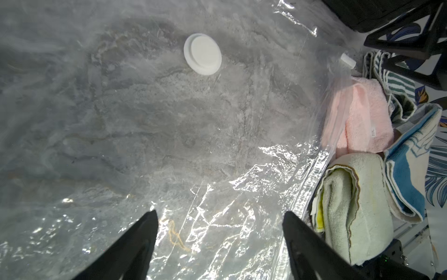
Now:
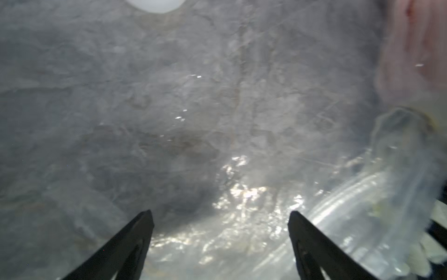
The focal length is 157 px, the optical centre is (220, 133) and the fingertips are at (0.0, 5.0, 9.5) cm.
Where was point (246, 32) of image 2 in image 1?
[247, 109]
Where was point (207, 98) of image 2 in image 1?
[223, 144]
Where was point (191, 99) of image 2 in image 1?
[215, 144]
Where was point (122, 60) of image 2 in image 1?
[183, 121]
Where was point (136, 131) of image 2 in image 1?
[185, 159]
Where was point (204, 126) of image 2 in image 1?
[220, 160]
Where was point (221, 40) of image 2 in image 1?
[234, 113]
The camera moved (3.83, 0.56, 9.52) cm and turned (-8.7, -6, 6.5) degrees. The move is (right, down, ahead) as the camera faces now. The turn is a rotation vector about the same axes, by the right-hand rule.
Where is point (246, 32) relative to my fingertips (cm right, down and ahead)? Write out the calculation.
Match in image 1: (247, 109)
Lens distortion: small
Corrected for the turn = (247, 109) rotated by (8.7, 6, -6.5) degrees = (261, 79)
Disparity in y = 79 − 32 = 47 px
Pixels from centre = 79 − 133 = -54 px
Depth = (focal length × move down − pixels from centre × move ahead) ÷ disparity = (157 × 0.56 − (-54) × 9.52) ÷ 47 = (87.92 − (-514.08)) ÷ 47 = 602 ÷ 47 = 12.8 cm
Right of the camera ≈ 2.1 cm
Down from the camera ≈ -7.8 cm
From the fingertips = (right, down, depth) − fingertips = (2.1, -7.8, 12.8) − (0.0, 5.0, 9.5) = (2.1, -12.8, 3.3) cm
Would the fingertips close on that exact spot? no
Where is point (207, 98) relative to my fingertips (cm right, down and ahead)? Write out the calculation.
Match in image 1: (223, 144)
Lens distortion: small
Corrected for the turn = (223, 144) rotated by (8.7, 6, -6.5) degrees = (239, 119)
Disparity in x = 239 − 207 = 32 px
Pixels from centre = 239 − 220 = 19 px
Depth = (focal length × move right − pixels from centre × move ahead) ÷ disparity = (157 × 3.83 − 19 × 9.52) ÷ 32 = (601.31 − 180.88) ÷ 32 = 420.43 ÷ 32 = 13.1 cm
Right of the camera ≈ -1.1 cm
Down from the camera ≈ -2.7 cm
From the fingertips = (right, down, depth) − fingertips = (-1.1, -2.7, 13.1) − (0.0, 5.0, 9.5) = (-1.1, -7.7, 3.6) cm
Would the fingertips close on that exact spot? no
